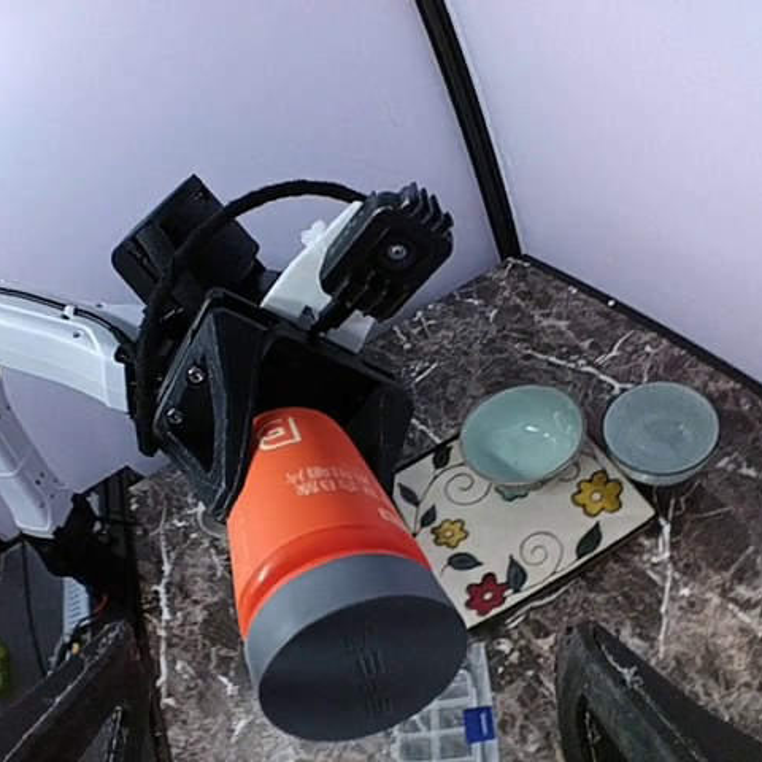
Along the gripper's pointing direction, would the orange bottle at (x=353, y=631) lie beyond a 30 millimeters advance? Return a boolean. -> False
